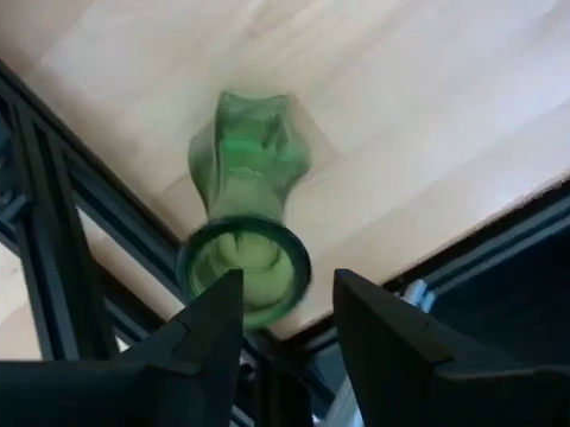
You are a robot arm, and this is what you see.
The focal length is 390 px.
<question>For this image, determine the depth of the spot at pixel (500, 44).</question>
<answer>21.2 cm</answer>
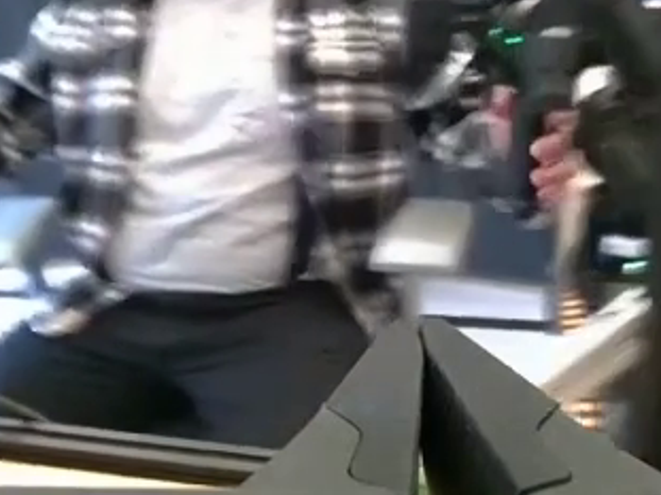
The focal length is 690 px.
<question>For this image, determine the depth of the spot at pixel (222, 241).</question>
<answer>67.3 cm</answer>
